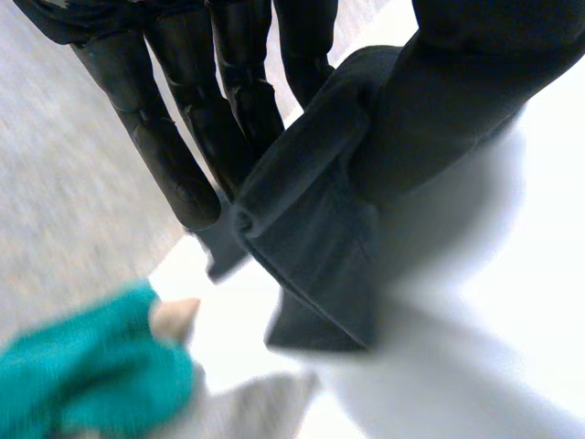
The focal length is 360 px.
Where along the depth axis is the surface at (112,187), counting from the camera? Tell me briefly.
597 mm, roughly.
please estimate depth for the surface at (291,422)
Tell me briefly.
Its depth is about 218 mm.
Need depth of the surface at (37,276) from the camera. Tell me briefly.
Depth: 556 mm.
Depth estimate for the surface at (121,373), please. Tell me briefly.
Roughly 273 mm.
